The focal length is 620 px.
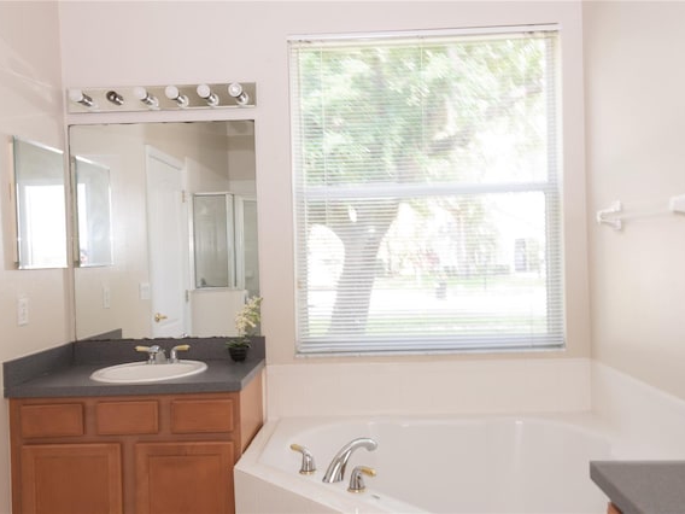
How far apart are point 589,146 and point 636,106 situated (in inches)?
21.8

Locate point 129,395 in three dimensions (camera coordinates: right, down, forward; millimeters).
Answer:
(-847, 550, 2483)

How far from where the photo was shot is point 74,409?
8.18 feet

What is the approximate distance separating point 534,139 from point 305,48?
1.21m

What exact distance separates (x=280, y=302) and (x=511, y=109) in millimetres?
1470

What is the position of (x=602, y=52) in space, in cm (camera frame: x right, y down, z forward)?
(114, -89, 270)

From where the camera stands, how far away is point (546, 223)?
303 cm

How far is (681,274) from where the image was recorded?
2.01 metres

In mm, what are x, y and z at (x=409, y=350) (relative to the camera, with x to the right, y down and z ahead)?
(329, 459, 3045)

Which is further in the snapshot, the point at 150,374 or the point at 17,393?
the point at 150,374

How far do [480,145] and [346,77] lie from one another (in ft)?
2.42

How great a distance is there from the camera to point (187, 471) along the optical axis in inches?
96.9

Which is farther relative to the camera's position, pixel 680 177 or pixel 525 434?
pixel 525 434

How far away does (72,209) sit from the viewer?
10.0 ft

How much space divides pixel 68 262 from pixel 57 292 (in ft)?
0.56

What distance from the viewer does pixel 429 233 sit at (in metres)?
3.05

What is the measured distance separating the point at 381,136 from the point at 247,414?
57.2 inches

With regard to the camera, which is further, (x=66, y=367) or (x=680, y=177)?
(x=66, y=367)

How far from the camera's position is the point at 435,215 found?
3.05 m

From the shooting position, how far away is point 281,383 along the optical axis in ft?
10.00

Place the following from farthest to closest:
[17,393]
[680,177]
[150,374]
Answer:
[150,374] → [17,393] → [680,177]

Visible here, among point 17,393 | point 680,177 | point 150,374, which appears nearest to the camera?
point 680,177

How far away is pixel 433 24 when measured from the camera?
2986 millimetres
